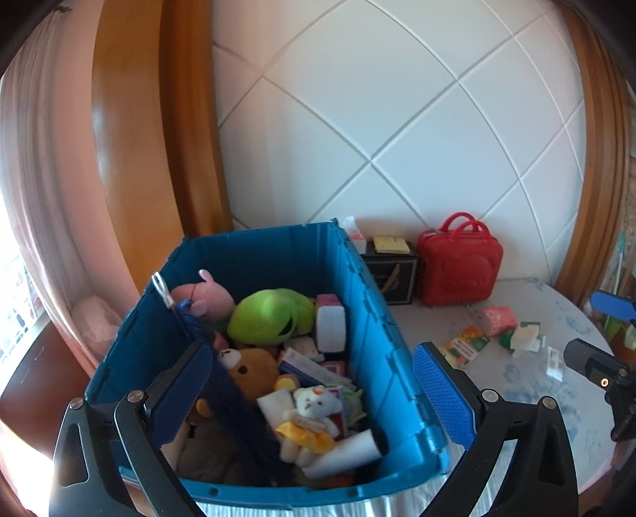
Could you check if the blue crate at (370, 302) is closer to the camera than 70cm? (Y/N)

Y

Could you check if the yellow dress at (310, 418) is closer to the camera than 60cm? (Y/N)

Y

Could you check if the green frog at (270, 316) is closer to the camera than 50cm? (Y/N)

Y

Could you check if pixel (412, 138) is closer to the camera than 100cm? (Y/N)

Y

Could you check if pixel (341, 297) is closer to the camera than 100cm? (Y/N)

Y

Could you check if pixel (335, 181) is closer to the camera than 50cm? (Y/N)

N

